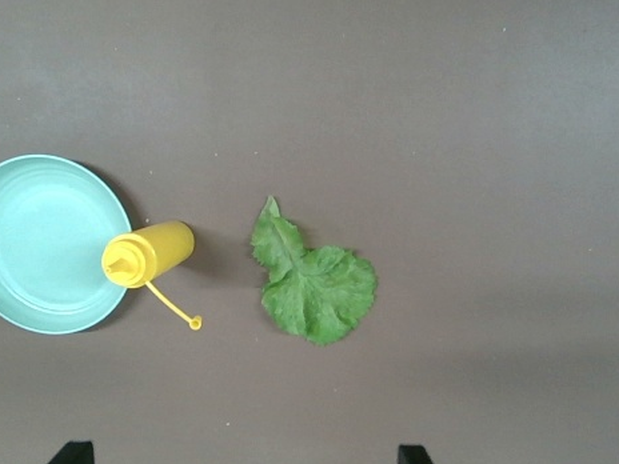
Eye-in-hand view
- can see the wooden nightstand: no
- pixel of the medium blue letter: not visible
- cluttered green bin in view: no
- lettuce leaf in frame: yes
